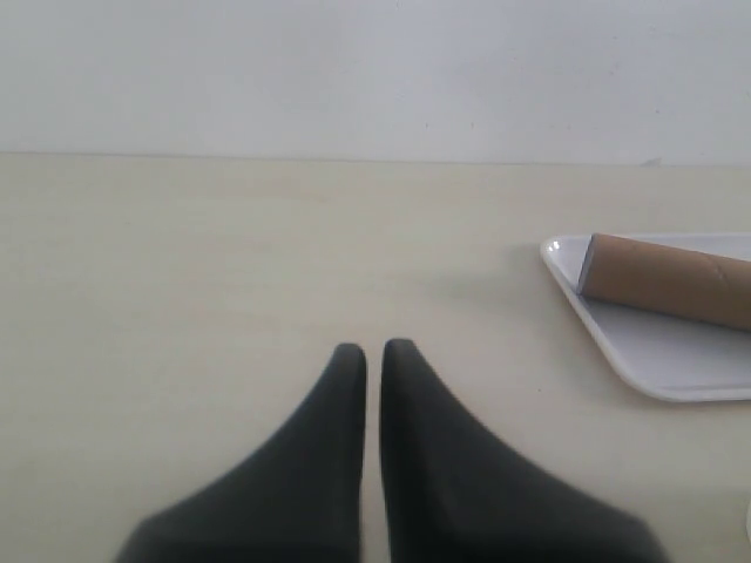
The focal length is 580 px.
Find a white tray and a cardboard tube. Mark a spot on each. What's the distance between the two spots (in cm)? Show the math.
White tray: at (671, 358), depth ≈ 39.5 cm
Cardboard tube: at (687, 284), depth ≈ 40.8 cm
Difference in the image plane ≈ 5.2 cm
Depth difference = 40.8 - 39.5 = 1.3 cm
Total distance = sqrt(difference in the image plane^2 + depth difference^2) = sqrt(5.2^2 + 1.3^2) = 5.4 cm
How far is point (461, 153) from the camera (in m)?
0.682
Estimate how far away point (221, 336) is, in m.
0.403
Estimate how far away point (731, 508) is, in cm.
30.1
